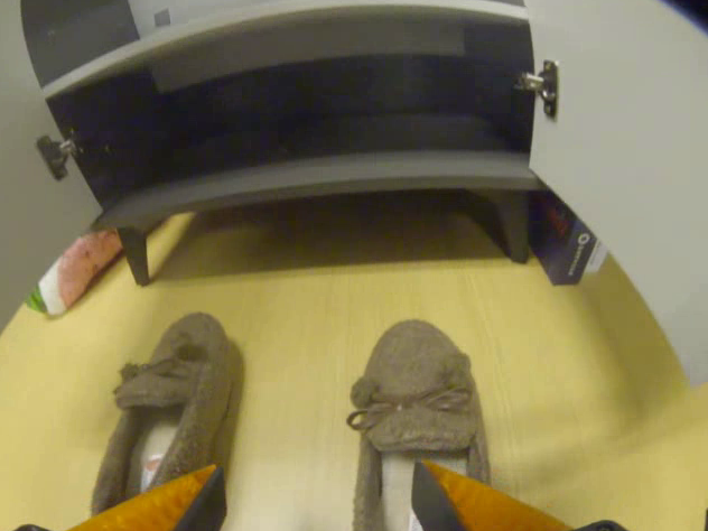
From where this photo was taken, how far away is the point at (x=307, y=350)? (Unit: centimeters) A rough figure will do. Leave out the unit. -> 32
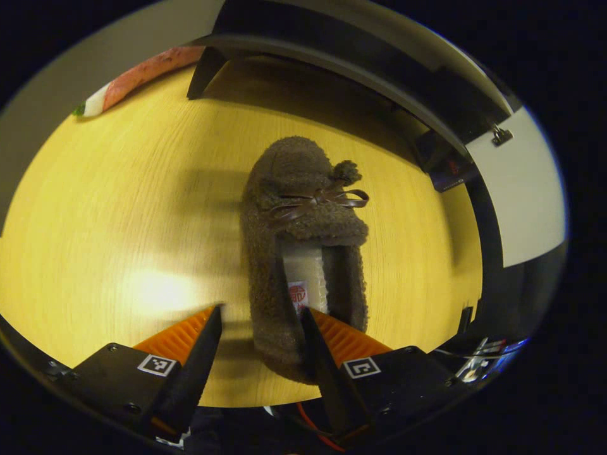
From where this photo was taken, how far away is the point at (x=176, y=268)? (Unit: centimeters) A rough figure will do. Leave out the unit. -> 13
